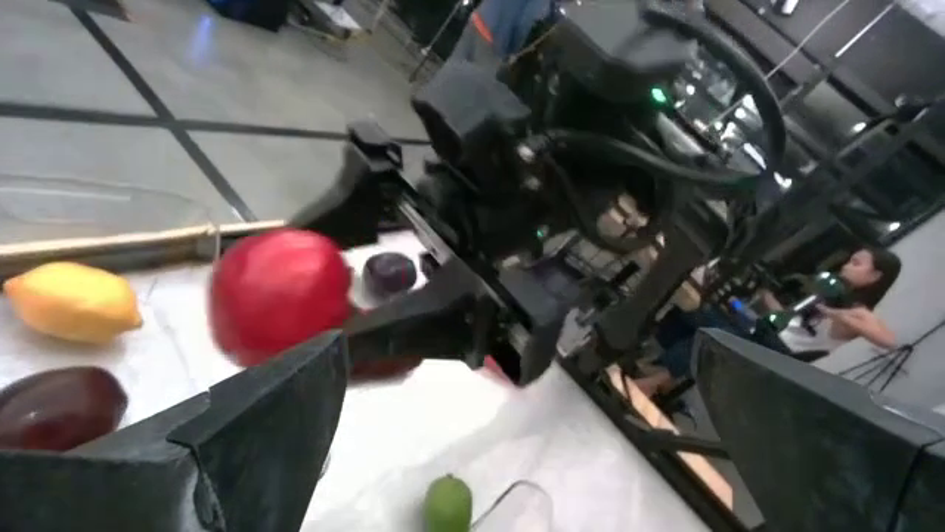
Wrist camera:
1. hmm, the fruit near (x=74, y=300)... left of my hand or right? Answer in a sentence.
The lateral correction needed for the fruit near (x=74, y=300) is to the left.
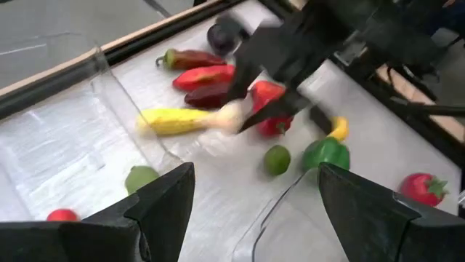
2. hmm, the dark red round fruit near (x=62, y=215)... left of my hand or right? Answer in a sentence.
The lateral correction needed for the dark red round fruit near (x=62, y=215) is to the left.
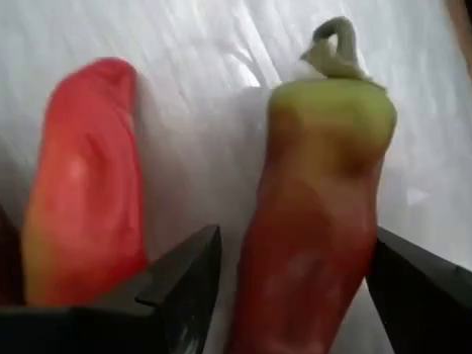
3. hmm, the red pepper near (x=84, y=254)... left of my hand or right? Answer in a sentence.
The lateral correction needed for the red pepper near (x=84, y=254) is to the left.
